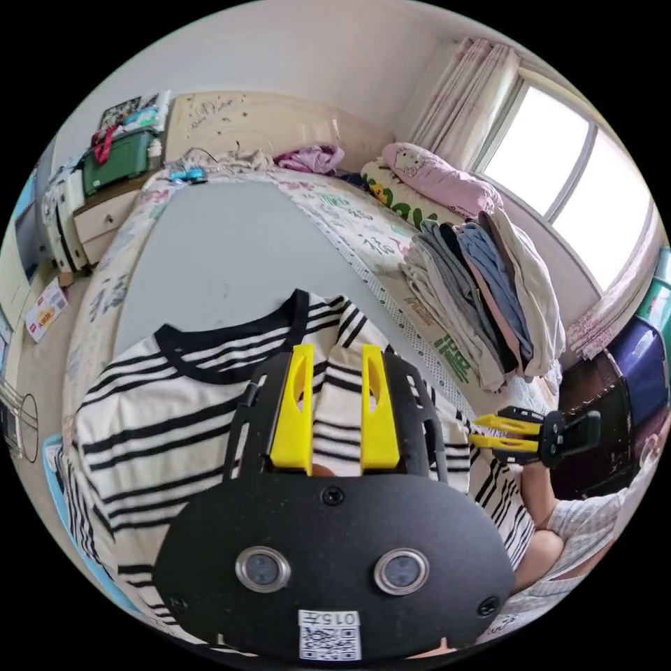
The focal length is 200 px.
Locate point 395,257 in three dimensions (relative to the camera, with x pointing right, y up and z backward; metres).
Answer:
(0.188, 0.274, -0.590)

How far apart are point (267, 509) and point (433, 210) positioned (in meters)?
1.330

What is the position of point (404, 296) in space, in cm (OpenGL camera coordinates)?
(16.5, 11.2, -46.7)

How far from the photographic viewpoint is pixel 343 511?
0.136 feet

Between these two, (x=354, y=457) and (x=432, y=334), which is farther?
(x=432, y=334)

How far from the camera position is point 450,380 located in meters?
0.348

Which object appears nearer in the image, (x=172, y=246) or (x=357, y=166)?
(x=172, y=246)

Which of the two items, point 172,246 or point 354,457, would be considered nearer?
point 354,457

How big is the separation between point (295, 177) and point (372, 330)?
1.254m

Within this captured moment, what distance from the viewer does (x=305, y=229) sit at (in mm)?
519

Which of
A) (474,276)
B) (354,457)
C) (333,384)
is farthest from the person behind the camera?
(474,276)

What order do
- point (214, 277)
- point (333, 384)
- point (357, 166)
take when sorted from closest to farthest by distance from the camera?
1. point (333, 384)
2. point (214, 277)
3. point (357, 166)

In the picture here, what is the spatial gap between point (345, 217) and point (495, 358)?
28.47 inches

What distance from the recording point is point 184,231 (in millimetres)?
372

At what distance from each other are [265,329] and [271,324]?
13mm

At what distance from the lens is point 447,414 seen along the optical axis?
27.3 cm

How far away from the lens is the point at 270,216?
0.520 metres

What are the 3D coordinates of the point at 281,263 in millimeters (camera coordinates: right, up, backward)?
(-121, 165, -387)

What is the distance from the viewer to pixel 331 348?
0.949ft

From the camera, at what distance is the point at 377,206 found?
1.007m

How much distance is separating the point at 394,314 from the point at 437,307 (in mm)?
150

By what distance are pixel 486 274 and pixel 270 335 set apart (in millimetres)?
490

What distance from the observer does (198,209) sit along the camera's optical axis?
1.503 ft
